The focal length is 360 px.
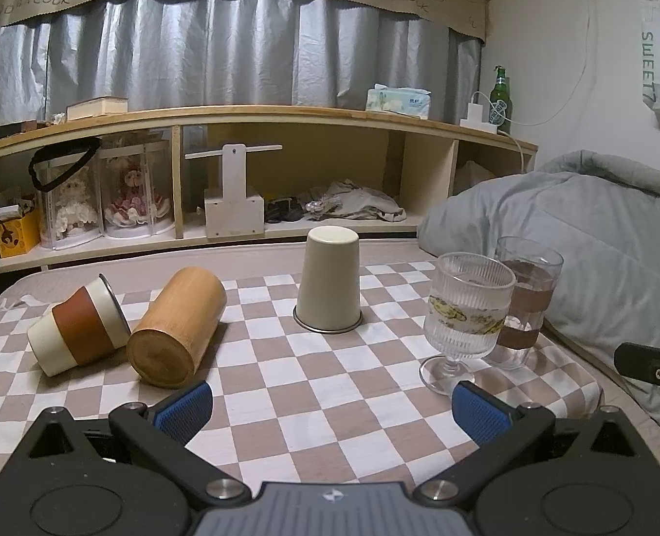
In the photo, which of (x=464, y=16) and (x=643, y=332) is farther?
(x=464, y=16)

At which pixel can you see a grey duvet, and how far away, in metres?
(600,245), 0.499 metres

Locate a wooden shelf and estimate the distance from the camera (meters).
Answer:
[178,187], 0.693 meters

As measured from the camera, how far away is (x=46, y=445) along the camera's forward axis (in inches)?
2.59

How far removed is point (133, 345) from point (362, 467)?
8.44 inches

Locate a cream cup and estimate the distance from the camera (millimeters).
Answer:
[328,281], 385 millimeters

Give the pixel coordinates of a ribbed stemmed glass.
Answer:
[466,316]

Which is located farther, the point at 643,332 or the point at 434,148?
the point at 434,148

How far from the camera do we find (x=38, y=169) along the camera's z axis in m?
0.592

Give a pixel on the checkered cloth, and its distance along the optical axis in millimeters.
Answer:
(313, 381), 324 millimeters

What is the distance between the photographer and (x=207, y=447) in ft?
0.795

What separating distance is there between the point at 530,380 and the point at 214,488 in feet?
1.215

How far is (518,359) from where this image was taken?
346 millimetres

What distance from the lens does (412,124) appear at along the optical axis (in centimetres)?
82.5

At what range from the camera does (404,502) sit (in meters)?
0.054

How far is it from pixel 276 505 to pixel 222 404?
25.9cm

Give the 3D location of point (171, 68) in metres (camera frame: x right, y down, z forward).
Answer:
(-0.440, -0.567, 0.839)

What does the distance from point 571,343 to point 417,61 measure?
976 mm

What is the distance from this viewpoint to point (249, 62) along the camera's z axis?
0.905m

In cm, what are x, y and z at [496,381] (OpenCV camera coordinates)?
(17.1, 11.4, 33.3)

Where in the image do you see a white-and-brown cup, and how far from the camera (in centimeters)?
[79, 327], 28.1 centimeters

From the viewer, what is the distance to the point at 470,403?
120mm

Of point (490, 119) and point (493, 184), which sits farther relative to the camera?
point (490, 119)
